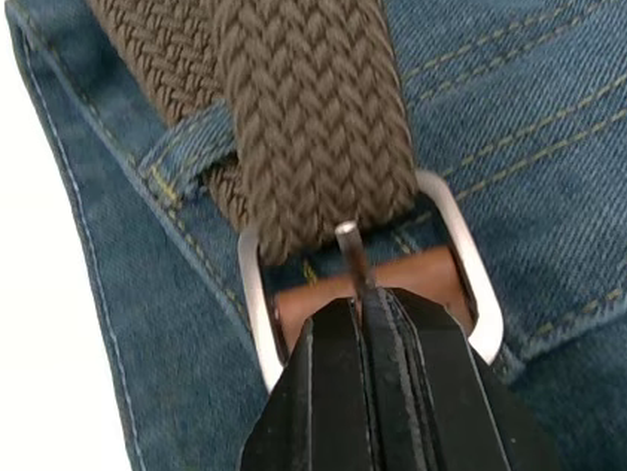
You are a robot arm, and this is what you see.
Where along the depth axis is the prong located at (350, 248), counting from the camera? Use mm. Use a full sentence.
Judging by eye, the prong located at (350, 248) is 92 mm from the camera.
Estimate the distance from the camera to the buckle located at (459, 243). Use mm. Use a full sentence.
From the lens, the buckle located at (459, 243) is about 94 mm away.
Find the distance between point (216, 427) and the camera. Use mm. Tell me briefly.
The range from the camera to point (216, 427) is 106 mm.
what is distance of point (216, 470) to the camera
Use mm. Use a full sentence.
Relative to the camera, point (216, 470) sits at a depth of 102 mm.
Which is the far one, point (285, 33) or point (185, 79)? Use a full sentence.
Of point (285, 33) and point (185, 79), the one farther from the camera is point (185, 79).
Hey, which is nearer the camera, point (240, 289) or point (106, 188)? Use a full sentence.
Comparing how far point (240, 289) and point (106, 188) are from the camera, the nearer is point (240, 289).
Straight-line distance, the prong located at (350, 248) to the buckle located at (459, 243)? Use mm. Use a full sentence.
Going straight from the prong located at (350, 248) to the buckle located at (459, 243) covers 18 mm.
